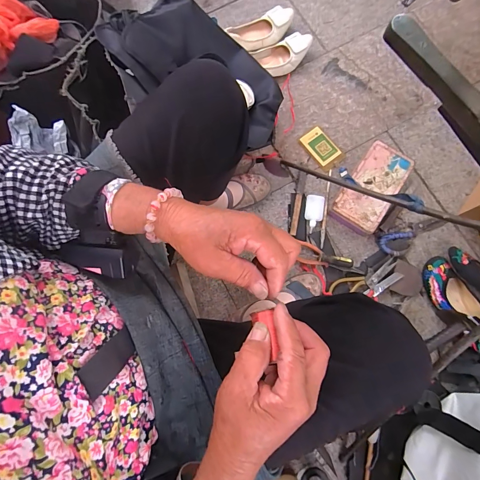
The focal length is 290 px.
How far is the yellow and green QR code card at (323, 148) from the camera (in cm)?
78.8
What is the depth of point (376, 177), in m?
0.71
